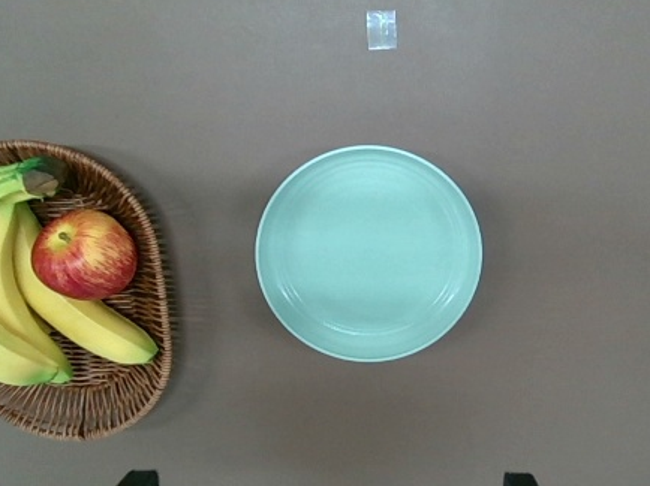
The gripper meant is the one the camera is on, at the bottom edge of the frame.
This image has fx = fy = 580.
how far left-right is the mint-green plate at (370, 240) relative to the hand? Right: 1.0 cm
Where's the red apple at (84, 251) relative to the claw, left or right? Left
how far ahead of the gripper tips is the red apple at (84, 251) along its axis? 29.4 cm
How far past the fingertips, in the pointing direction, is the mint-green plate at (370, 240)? 36.7 cm
